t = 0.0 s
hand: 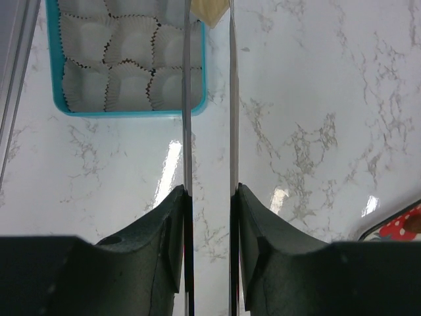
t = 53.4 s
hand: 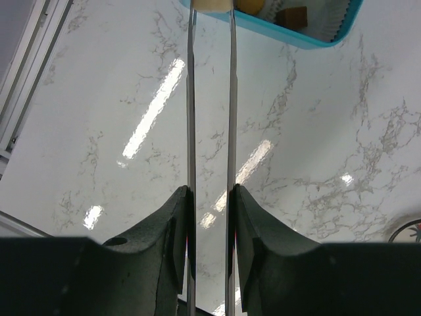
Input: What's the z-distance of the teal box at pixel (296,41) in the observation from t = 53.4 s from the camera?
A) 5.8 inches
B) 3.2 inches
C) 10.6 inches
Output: C) 10.6 inches
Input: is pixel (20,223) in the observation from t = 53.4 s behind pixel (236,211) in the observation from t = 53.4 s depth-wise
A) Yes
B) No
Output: A) Yes
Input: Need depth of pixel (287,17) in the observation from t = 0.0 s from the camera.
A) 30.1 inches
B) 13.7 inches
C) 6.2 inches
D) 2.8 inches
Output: B) 13.7 inches
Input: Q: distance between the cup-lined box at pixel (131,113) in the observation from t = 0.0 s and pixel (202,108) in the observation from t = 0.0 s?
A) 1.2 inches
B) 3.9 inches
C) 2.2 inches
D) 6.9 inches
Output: B) 3.9 inches
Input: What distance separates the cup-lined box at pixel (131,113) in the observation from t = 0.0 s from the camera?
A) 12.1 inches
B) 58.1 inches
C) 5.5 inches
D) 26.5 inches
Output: A) 12.1 inches
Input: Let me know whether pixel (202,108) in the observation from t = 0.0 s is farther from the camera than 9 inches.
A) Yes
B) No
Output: A) Yes
